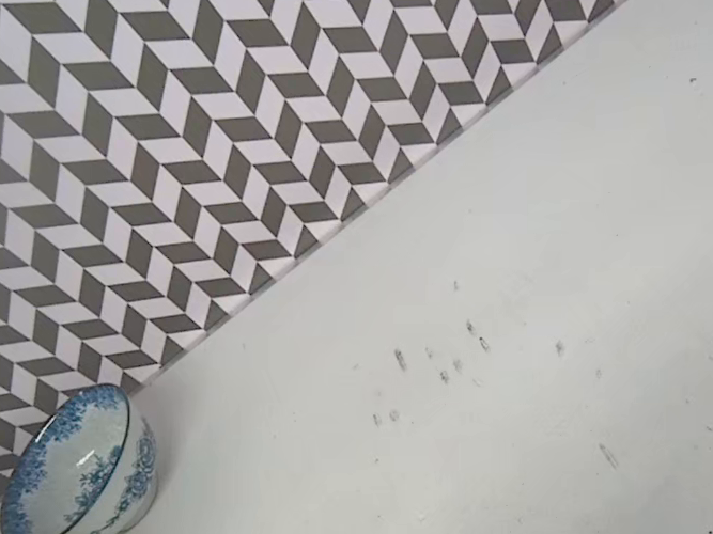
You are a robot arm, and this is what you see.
The surface at (682, 236) sits 396 millimetres from the camera.
Straight-line distance, the surface at (319, 441) to the surface at (464, 198): 198 millimetres.
Looking through the camera, the surface at (319, 441) is about 464 millimetres away.
Looking through the camera, the surface at (362, 430) is about 448 millimetres away.
Straight-line distance, the surface at (362, 430) to the surface at (101, 26): 296 millimetres.
From where the picture was taken, the surface at (248, 40) is about 549 millimetres away.
